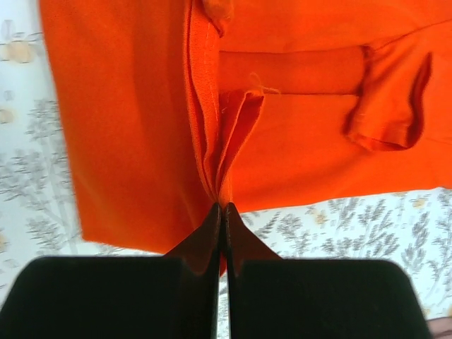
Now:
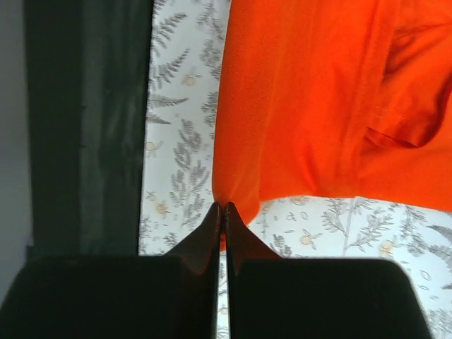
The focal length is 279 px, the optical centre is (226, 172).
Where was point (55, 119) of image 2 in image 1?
out of view
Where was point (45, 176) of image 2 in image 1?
out of view
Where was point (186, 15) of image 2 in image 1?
out of view
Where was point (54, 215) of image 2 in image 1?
out of view
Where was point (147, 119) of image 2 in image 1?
out of view
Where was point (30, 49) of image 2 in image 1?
out of view
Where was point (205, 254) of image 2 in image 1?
on the gripper
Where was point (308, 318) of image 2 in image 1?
on the gripper
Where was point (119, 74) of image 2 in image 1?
out of view
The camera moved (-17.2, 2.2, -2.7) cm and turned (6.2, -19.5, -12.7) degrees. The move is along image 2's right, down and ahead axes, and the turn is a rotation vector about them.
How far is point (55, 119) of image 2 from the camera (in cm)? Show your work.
Match in image 1: out of view, so can't triangulate
Depth: about 27.3 cm
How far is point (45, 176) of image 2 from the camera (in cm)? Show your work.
Match in image 1: out of view, so can't triangulate
Depth: about 28.7 cm
